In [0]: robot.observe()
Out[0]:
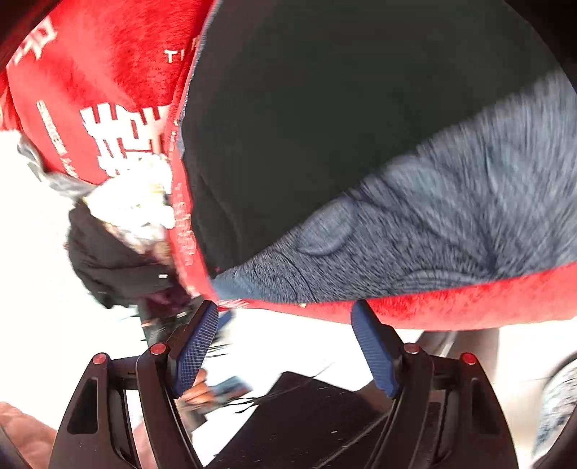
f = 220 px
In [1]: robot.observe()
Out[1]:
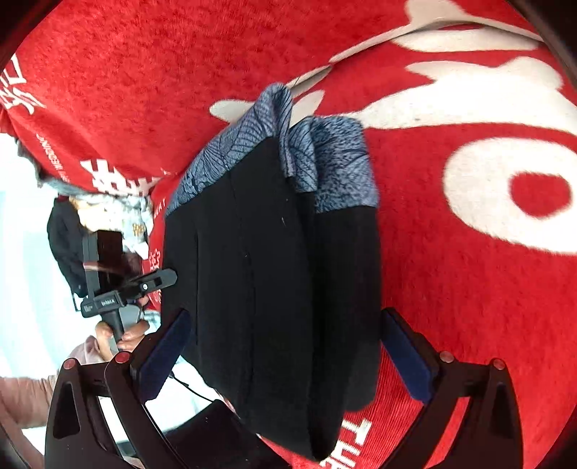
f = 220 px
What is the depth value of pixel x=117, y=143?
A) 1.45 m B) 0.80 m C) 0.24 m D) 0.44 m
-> C
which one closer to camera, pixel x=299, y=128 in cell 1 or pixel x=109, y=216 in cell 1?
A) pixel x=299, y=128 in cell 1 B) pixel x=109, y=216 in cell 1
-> A
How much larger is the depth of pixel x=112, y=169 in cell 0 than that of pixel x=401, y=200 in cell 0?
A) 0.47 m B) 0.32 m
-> A
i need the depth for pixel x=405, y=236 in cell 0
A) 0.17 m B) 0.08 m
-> B
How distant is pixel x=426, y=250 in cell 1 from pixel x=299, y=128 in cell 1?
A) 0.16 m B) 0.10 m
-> B
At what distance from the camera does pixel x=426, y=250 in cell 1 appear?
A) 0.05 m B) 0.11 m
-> B
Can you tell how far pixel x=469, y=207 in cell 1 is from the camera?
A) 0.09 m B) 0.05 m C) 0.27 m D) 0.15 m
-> A
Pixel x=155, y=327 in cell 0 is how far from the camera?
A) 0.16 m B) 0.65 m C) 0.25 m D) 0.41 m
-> C
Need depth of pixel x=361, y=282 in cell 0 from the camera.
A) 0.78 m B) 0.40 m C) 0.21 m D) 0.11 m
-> D
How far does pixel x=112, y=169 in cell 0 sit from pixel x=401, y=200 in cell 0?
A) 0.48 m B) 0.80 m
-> B
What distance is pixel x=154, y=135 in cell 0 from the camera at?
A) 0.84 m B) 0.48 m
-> B
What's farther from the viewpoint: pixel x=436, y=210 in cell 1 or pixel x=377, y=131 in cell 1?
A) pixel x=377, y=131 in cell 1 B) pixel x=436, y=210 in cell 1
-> A
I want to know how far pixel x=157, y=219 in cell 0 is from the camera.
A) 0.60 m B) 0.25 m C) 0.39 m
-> A
